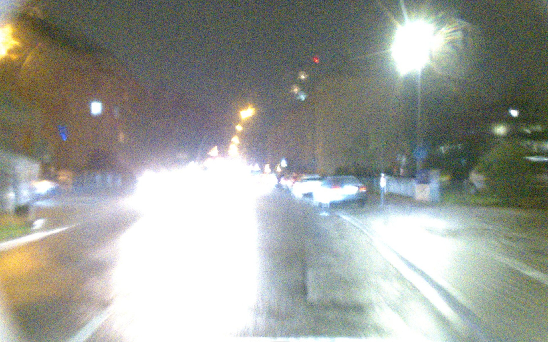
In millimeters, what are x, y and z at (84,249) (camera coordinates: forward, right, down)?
(9205, -3880, 1557)

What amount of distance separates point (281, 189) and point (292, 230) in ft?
121

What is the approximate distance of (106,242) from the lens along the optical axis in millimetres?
10104

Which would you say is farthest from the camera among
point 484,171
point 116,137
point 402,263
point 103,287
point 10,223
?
point 116,137

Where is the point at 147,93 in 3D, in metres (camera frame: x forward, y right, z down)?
(47.17, -13.40, -7.27)

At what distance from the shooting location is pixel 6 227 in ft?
36.6

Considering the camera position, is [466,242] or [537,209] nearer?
[466,242]

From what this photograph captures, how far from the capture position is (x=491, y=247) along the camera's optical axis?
9557 millimetres

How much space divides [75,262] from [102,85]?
56379 mm

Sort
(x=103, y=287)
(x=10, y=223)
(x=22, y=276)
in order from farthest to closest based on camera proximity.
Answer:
1. (x=10, y=223)
2. (x=22, y=276)
3. (x=103, y=287)

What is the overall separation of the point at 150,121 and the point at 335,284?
44781 millimetres

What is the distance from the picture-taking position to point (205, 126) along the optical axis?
166 ft

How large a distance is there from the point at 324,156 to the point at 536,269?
61.1m

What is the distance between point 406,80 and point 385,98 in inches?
158

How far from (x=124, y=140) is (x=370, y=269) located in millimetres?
64693

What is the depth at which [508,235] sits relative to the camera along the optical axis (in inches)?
479

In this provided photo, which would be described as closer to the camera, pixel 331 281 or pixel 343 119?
pixel 331 281

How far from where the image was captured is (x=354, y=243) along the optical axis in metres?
10.1

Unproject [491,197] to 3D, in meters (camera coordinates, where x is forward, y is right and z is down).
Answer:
(21.67, 10.00, 1.32)

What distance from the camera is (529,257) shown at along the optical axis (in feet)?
28.0

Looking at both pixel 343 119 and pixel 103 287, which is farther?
pixel 343 119

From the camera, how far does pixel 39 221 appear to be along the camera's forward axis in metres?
11.6

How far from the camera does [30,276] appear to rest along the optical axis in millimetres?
6970
